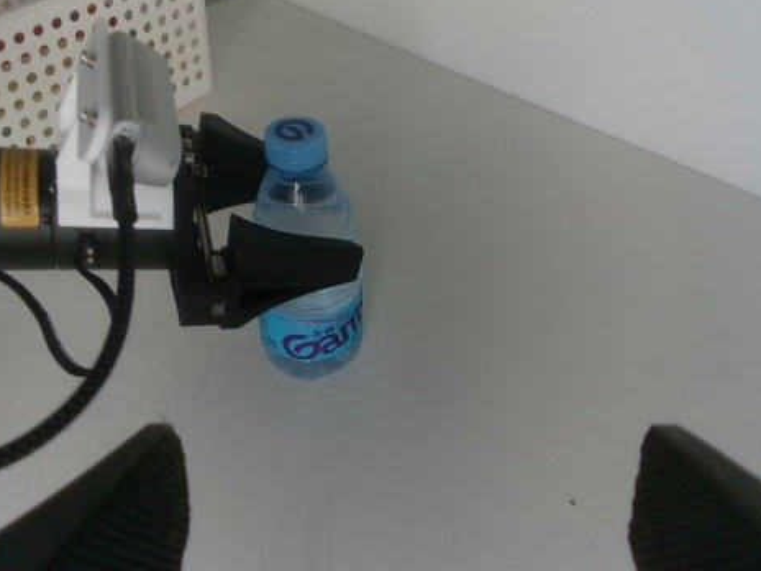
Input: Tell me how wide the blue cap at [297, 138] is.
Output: ~3.0 centimeters.
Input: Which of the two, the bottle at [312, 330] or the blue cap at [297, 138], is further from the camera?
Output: The bottle.
